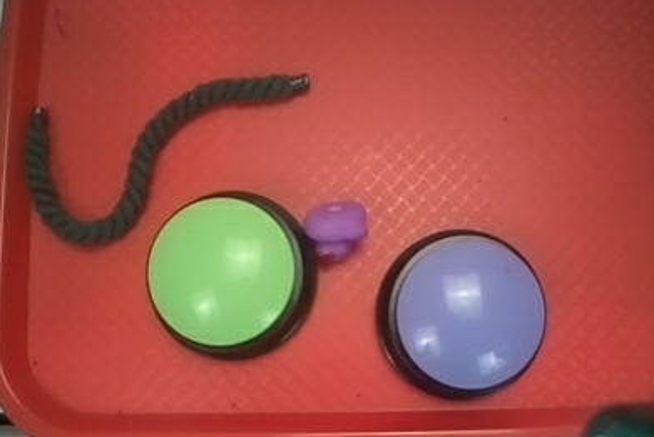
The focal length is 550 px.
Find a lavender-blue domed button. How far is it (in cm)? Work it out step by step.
Position in the image: (462, 310)
Endpoints: (465, 233), (465, 397)
Span in the image = 397 − 233 = 164 px
Actual span ≈ 8.2 cm
Distance from the camera = focal length × actual span / span in the image = 550 × 8.2 / 164 = 27.5 cm
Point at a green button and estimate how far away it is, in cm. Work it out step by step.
Position in the image: (219, 273)
Endpoints: (165, 324), (277, 221)
Span in the image = √((277 − 165)² + (324 − 221)²) = 152 px
Actual span ≈ 7.3 cm
Distance from the camera = focal length × actual span / span in the image = 550 × 7.3 / 152 = 26.4 cm
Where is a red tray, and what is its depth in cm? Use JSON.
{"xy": [534, 54], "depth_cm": 31.1}
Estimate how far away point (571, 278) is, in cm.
30.2
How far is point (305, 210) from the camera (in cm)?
29.8
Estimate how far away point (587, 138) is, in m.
0.309
